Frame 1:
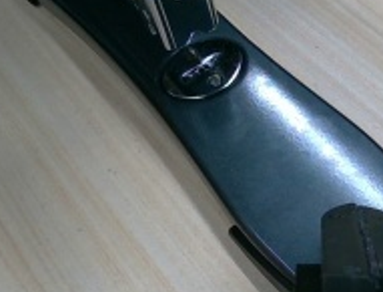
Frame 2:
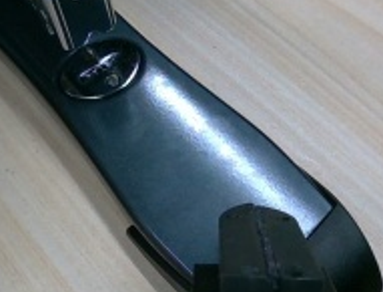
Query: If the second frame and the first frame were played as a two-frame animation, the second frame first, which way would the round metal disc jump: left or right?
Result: right
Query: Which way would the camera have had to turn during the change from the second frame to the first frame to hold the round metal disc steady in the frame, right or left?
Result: right
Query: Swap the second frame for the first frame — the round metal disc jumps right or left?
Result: right
